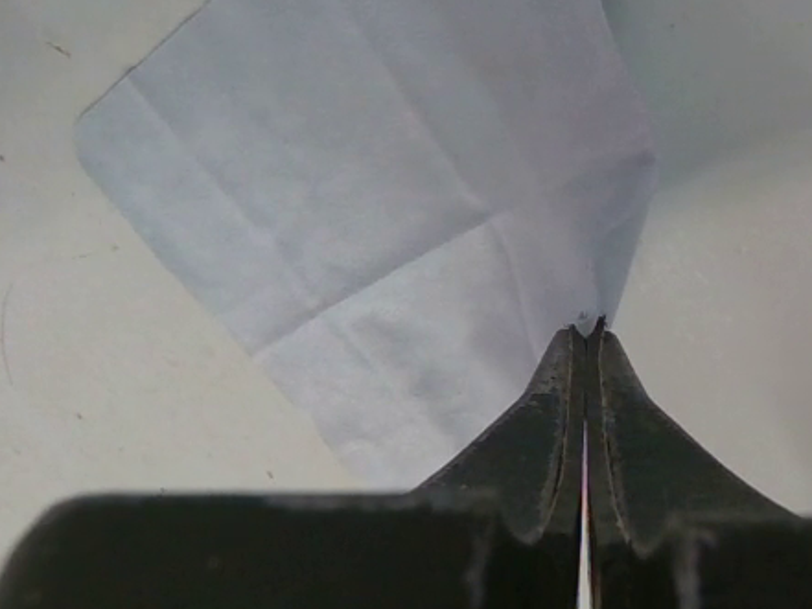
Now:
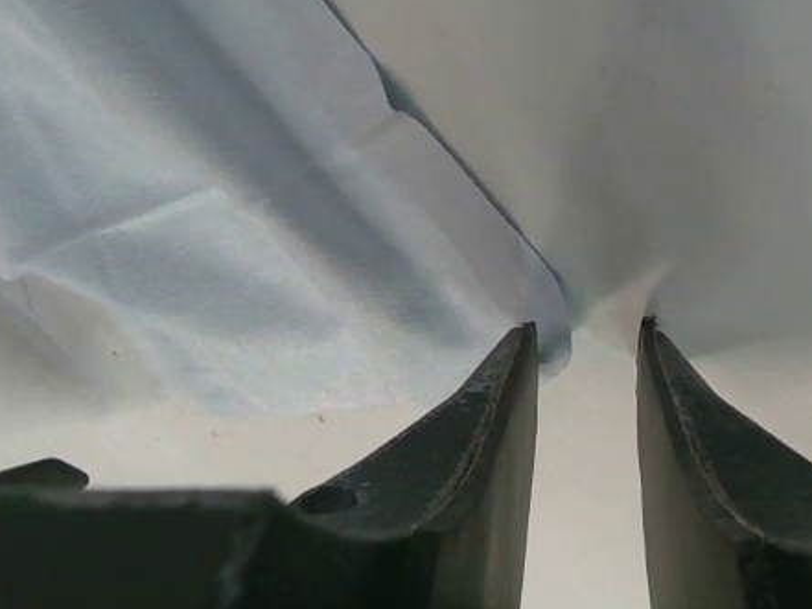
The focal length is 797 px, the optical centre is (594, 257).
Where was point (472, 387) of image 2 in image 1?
on the gripper
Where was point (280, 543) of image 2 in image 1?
on the gripper
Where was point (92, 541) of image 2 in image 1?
on the gripper
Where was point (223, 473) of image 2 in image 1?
hidden
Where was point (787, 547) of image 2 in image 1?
on the gripper
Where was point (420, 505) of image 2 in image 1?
on the gripper
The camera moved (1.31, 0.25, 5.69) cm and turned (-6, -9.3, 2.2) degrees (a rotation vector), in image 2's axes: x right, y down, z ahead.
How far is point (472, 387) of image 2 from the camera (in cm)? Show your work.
Same point in image 1: it moves with the camera, so can't triangulate
Depth by eye ≈ 11.2 cm
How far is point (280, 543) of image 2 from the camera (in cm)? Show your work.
Same point in image 1: it moves with the camera, so can't triangulate
Depth by eye ≈ 3.4 cm
